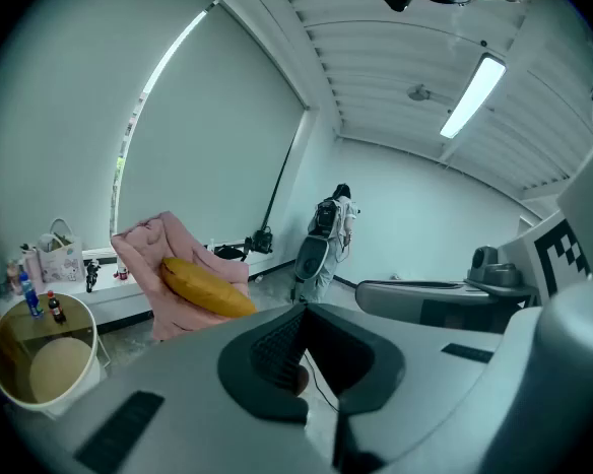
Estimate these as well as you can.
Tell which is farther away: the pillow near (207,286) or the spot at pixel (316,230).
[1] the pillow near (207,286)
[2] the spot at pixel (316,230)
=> [2]
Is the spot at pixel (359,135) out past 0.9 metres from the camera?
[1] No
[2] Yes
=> [2]
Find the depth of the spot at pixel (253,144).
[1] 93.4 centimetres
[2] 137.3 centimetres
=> [2]
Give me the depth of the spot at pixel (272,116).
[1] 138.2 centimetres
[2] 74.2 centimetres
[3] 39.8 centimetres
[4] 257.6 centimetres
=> [1]
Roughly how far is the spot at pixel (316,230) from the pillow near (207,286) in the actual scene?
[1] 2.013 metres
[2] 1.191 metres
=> [2]
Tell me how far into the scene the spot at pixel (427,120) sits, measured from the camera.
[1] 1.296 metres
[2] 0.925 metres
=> [1]
